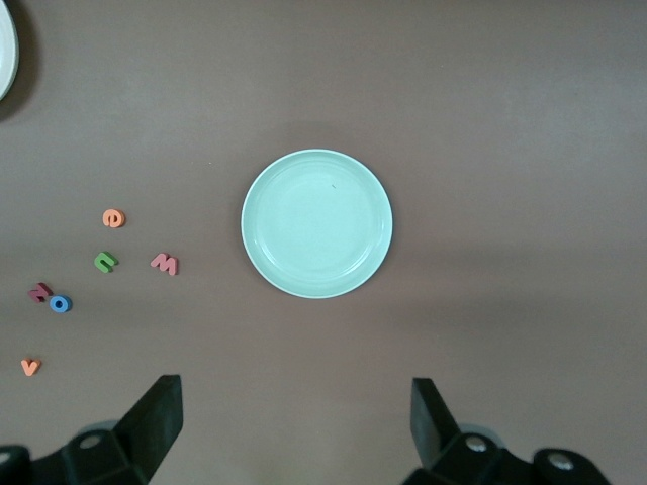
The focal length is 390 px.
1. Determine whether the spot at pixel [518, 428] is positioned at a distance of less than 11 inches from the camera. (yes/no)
no
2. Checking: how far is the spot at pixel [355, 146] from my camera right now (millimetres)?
518 millimetres from the camera.
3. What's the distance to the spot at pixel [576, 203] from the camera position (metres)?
Maybe 0.534 metres.
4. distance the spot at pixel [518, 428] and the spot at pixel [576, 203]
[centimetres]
About 35.3 centimetres apart.
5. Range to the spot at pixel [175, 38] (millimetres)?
Somewhere near 491 millimetres.
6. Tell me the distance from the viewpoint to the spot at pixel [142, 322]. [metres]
The camera is 0.567 metres from the spot at pixel [142, 322].
